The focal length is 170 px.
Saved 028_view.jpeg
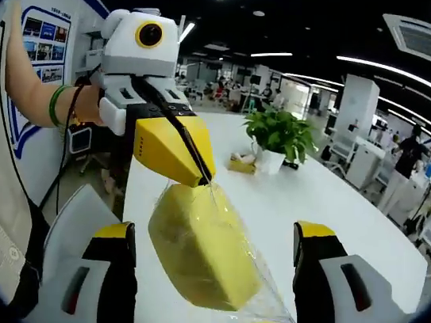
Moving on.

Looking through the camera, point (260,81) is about 551.2 centimeters away.
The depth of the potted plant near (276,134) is 66.9 centimeters.
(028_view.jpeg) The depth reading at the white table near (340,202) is 65.7 centimeters.
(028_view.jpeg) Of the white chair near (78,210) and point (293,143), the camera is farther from point (293,143).
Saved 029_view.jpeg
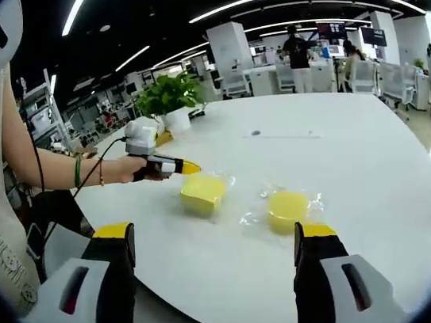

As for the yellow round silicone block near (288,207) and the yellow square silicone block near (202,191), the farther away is the yellow square silicone block.
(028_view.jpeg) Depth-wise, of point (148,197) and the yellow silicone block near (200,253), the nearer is the yellow silicone block near (200,253).
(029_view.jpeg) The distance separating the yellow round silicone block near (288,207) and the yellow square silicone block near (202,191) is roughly 18.8 centimeters.
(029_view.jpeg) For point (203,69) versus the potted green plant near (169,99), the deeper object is point (203,69).
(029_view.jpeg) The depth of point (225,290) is 21.0 centimeters.
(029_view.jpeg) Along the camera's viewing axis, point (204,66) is 515.7 centimeters out.
